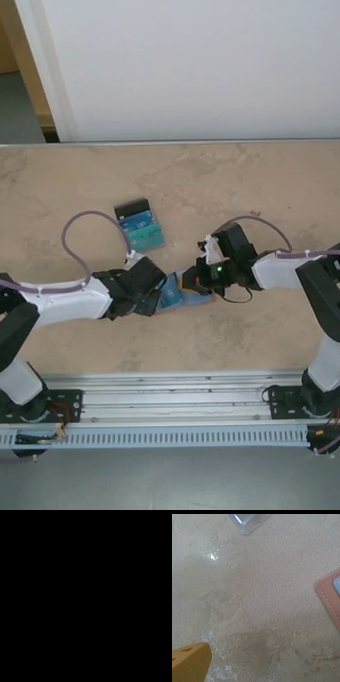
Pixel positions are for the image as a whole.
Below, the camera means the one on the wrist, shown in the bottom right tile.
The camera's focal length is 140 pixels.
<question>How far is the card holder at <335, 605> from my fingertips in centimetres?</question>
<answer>around 5.1 cm</answer>
